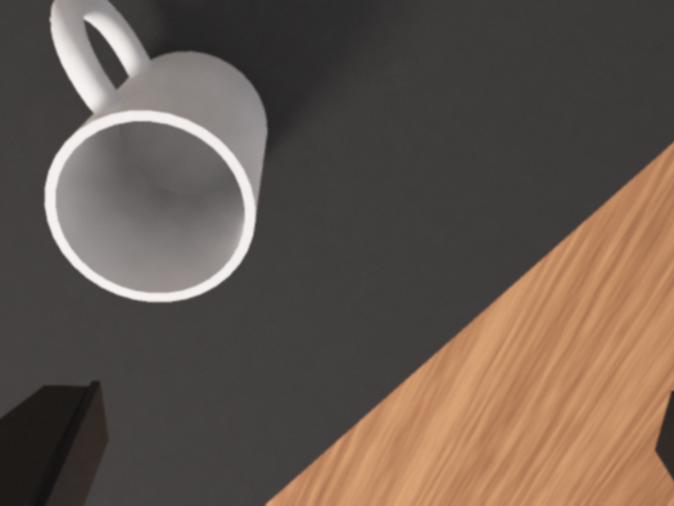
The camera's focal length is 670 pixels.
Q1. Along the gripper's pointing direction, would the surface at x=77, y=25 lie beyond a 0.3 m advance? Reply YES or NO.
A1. NO.

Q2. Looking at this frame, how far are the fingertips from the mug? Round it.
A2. 0.22 m.

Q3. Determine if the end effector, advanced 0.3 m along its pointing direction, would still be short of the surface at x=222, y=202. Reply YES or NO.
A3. NO.

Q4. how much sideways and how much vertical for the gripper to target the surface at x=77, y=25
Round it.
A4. Left by 0.08 m, then up by 0.03 m.

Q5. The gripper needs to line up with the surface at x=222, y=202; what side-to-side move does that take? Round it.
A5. Left by 0.05 m.

